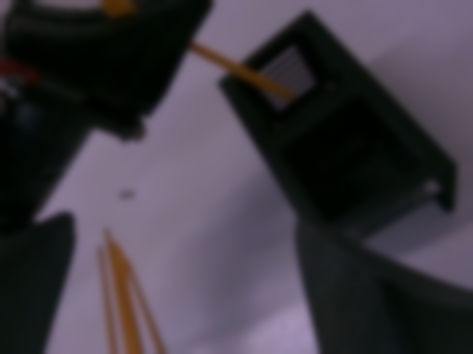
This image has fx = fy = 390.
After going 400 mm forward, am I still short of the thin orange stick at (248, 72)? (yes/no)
No

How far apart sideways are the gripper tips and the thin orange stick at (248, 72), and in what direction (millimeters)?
47 mm to the right

